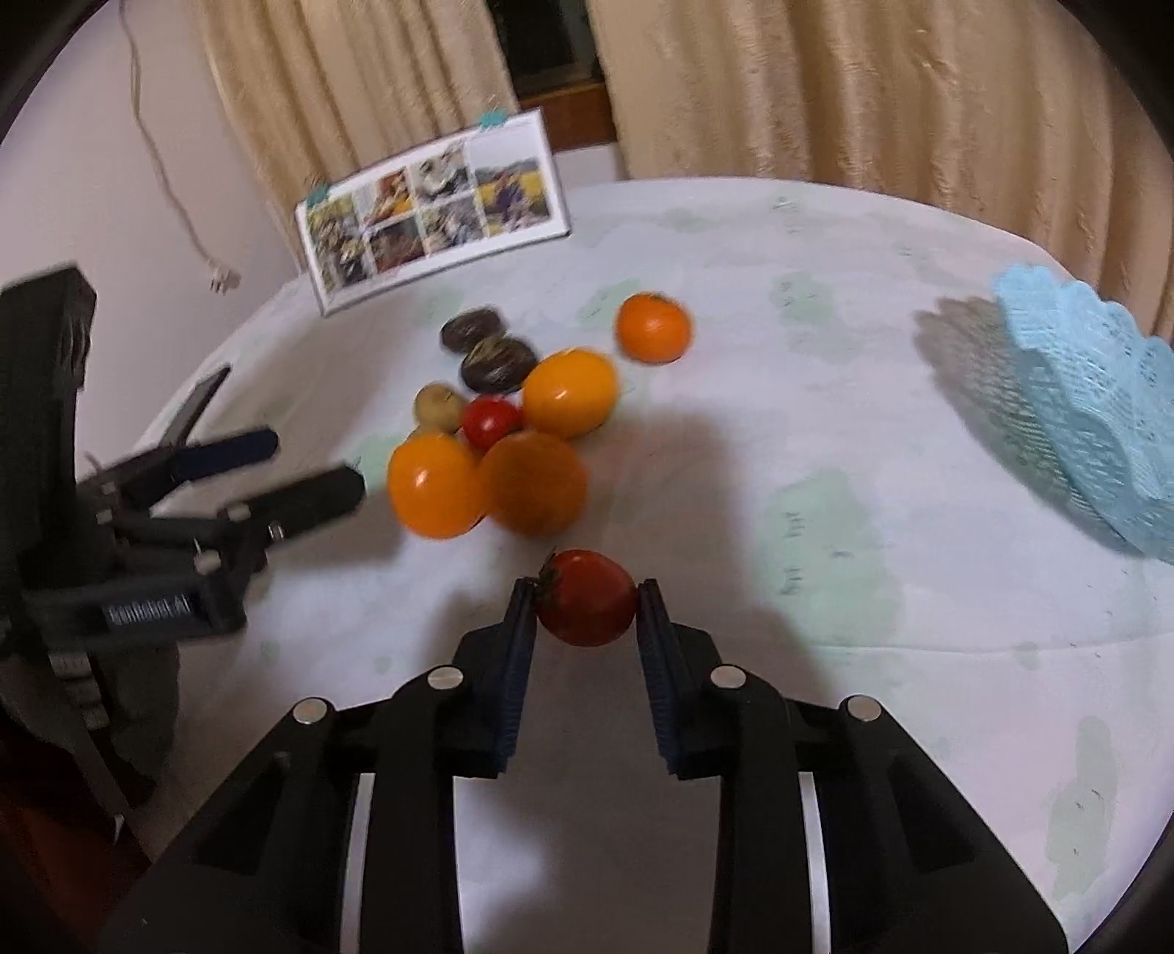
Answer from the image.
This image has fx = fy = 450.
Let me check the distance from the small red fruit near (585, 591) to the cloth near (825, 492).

Approximately 0.102m.

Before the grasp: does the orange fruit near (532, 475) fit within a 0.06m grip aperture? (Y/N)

Y.

